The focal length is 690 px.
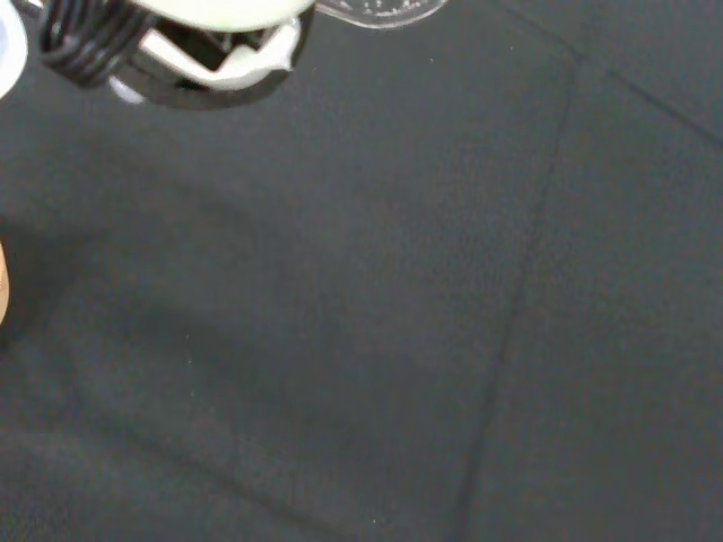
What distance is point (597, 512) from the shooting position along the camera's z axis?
391mm

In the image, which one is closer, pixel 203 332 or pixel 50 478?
pixel 50 478

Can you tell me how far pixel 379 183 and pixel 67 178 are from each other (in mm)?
175

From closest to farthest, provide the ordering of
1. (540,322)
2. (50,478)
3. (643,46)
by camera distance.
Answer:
(50,478) < (540,322) < (643,46)

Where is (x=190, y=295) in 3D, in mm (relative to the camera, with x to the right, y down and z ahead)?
(-88, 12, 347)

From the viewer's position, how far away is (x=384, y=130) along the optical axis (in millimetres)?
442

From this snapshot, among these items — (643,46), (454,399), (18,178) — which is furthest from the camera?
(643,46)

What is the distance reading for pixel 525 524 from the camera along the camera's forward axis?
14.59 inches

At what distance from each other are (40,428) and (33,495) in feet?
0.090

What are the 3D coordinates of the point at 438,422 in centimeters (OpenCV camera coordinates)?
(4.0, 8.2, 37.4)

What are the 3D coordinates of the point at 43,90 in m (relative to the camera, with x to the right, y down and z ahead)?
(-0.166, -0.094, 0.360)

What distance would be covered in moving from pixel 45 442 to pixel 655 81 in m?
0.525

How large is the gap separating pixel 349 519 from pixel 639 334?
0.784 ft

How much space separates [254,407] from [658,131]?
1.314ft

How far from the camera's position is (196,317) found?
13.54 inches

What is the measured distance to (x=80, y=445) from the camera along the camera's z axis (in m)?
0.301

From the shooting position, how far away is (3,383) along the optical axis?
0.299 meters

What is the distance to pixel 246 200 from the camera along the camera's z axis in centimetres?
38.2

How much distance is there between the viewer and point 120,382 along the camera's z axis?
1.043 ft

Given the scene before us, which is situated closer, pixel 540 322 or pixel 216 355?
pixel 216 355

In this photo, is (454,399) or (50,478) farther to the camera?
(454,399)

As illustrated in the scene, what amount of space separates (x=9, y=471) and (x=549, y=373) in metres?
0.289

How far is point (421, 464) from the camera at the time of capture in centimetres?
36.1
